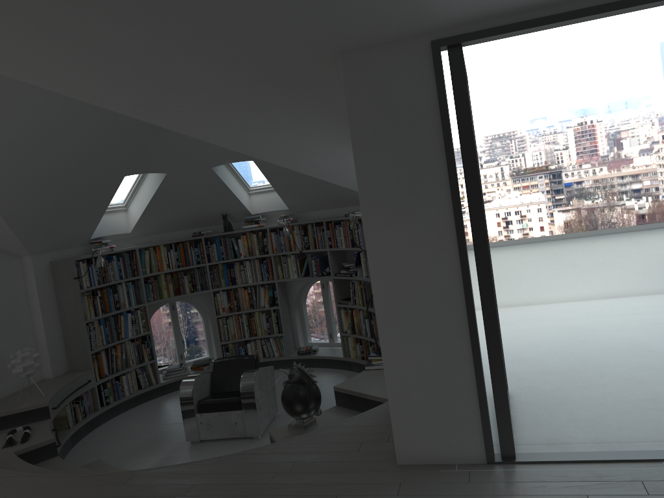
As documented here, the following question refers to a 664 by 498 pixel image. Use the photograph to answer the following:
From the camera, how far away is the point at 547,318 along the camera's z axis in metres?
6.24

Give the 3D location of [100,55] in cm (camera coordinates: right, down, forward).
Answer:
(-131, -100, 325)

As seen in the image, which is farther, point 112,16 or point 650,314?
point 650,314

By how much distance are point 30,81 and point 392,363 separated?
2.75m

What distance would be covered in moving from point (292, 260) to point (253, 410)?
265cm

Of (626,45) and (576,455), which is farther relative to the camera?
(626,45)

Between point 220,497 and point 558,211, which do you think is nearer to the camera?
point 220,497

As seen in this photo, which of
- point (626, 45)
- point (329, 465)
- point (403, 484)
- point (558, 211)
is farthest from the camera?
point (558, 211)

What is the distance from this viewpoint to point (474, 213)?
3210 mm

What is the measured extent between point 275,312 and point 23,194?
12.5 feet

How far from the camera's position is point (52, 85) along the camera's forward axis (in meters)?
3.52

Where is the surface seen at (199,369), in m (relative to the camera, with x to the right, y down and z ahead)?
(-1.88, 1.95, 8.14)

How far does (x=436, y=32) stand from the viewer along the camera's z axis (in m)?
3.14

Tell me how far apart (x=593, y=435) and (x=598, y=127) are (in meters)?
16.3

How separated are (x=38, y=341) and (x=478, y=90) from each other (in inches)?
641

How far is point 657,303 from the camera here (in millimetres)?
6193

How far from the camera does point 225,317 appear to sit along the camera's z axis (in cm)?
822

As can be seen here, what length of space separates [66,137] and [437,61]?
3.60 m

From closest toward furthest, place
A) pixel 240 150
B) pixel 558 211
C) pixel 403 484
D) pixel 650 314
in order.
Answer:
pixel 403 484
pixel 240 150
pixel 650 314
pixel 558 211

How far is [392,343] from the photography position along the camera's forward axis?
3376mm

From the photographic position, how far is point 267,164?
7137 mm

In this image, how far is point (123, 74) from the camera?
3.43m

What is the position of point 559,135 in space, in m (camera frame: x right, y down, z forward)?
(7.26, -3.06, 18.36)
